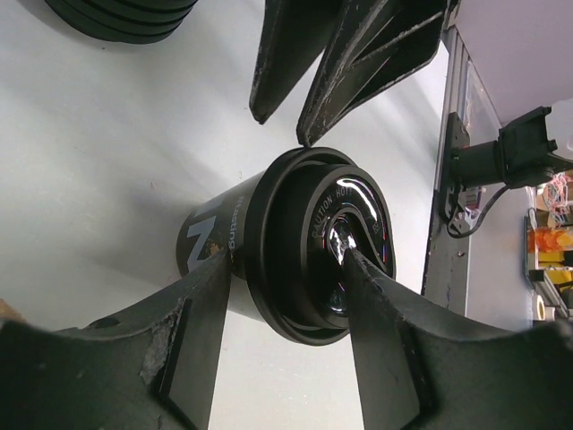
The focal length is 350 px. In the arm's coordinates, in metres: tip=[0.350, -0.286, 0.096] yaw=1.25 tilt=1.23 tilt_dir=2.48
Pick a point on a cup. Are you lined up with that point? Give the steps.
Cup: at (269, 224)
Where the gripper would land, going straight down: (285, 259)
Error right in the image ≈ -0.015 m
Error up in the image ≈ 0.012 m
Image right, in the arm's axes = (cos(yaw), sin(yaw)) = (cos(1.25), sin(1.25)) = (0.315, 0.949)
Image up, in the arm's axes = (-sin(yaw), cos(yaw)) = (-0.949, 0.315)
Move = error right × image right + error up × image up = -0.015 × (0.315, 0.949) + 0.012 × (-0.949, 0.315) = (-0.016, -0.010) m
New position = tip + move = (0.350, -0.286) + (-0.016, -0.010) = (0.334, -0.296) m
Distance to move = √((-0.016)² + (-0.010)²) = 0.019 m
Lined up (within 0.02 m)? 0.019 < 0.02, so yes
